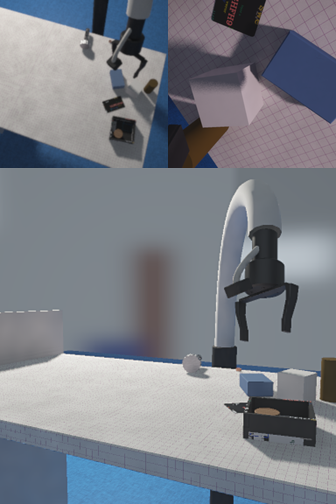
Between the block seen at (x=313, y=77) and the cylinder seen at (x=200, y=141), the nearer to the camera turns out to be the block.
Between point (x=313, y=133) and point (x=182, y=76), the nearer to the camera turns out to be point (x=313, y=133).
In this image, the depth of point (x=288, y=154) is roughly 9.0 inches.
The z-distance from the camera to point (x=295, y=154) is 8.9 inches.
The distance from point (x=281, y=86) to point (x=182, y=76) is 5.6 inches.
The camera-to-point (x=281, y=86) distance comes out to 6.9 inches.
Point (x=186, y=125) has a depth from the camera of 53.3 inches.
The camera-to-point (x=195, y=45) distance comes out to 9.0 inches.
